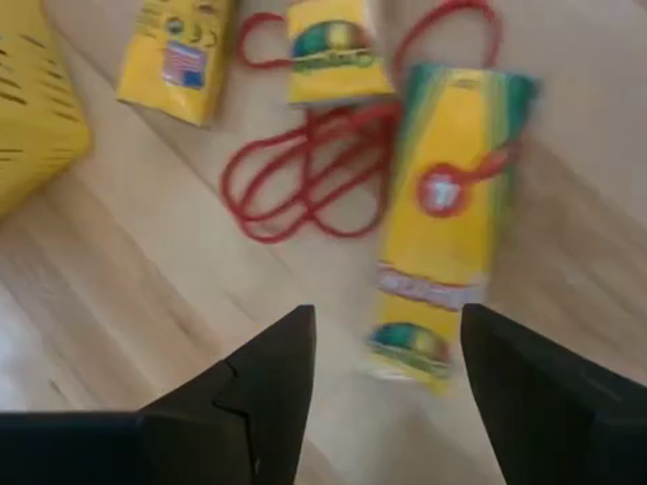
(1) Next, the distance between the surface at (516, 411) and the surface at (489, 82). Give it in cm.
Solution: ~8.3 cm
(2) Estimate the distance that separates the surface at (432, 288) and the surface at (163, 152). Give it in cm.
Solution: ~12.7 cm
(3) Looking at this photo, what's the depth of the surface at (516, 411), in cm?
Solution: ~7.6 cm
(4) Which one is closer up, the surface at (489, 82) or the surface at (163, 152)?
Solution: The surface at (489, 82)
(5) does the surface at (432, 288) sit further than 9 cm away from the lens
Solution: Yes
(6) Work out how far the surface at (341, 330) is from the surface at (62, 236). Give it in cm.
Solution: ~14.7 cm
(7) is the surface at (109, 216) behind the surface at (341, 330) depth-wise
Solution: Yes
